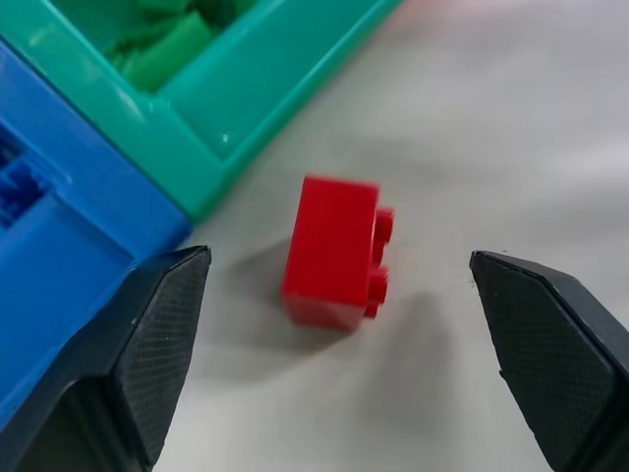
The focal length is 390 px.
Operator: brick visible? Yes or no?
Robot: Yes
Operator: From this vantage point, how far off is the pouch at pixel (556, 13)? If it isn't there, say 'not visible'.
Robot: not visible
